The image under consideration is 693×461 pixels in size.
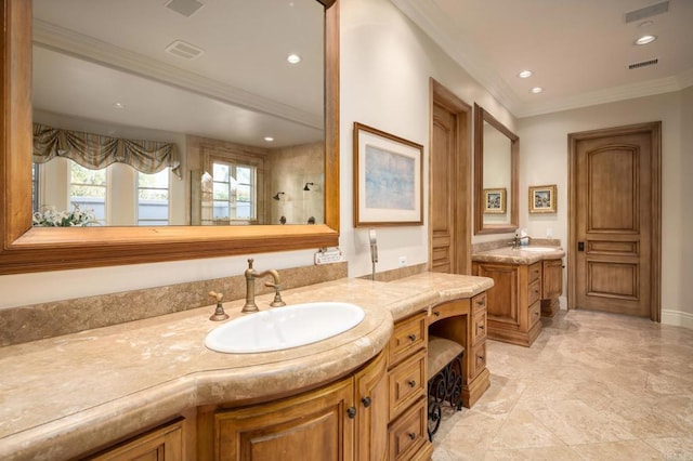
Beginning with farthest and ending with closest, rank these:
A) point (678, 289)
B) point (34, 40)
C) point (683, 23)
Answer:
point (678, 289) > point (683, 23) > point (34, 40)

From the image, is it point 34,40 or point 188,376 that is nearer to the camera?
point 188,376

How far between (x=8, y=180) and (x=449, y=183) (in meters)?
3.27

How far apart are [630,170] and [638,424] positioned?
144 inches

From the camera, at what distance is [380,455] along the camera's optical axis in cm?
118

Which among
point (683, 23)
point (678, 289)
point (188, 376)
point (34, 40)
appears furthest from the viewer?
point (678, 289)

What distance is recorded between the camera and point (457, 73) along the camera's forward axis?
11.0 ft

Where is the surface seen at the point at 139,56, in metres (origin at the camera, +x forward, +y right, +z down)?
(1.17, -0.73, -0.61)

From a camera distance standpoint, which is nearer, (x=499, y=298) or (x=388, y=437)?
(x=388, y=437)

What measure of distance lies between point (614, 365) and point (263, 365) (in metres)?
3.44

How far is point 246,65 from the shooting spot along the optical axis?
1520 mm

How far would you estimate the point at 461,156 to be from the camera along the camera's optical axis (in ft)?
11.5

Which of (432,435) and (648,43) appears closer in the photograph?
(432,435)

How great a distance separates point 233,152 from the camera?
1.49 m

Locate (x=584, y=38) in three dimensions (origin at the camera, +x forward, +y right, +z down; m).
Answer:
(3.18, 2.27, -1.84)

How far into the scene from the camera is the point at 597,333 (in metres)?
3.78

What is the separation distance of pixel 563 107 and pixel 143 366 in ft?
18.8

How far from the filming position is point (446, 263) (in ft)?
11.1

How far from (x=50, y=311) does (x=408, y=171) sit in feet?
7.25

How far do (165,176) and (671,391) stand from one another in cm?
361

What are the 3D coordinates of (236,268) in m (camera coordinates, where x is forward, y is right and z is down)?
(1.50, -0.49, 0.17)

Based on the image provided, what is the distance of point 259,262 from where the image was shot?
1593mm

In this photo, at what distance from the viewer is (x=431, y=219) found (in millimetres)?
2883
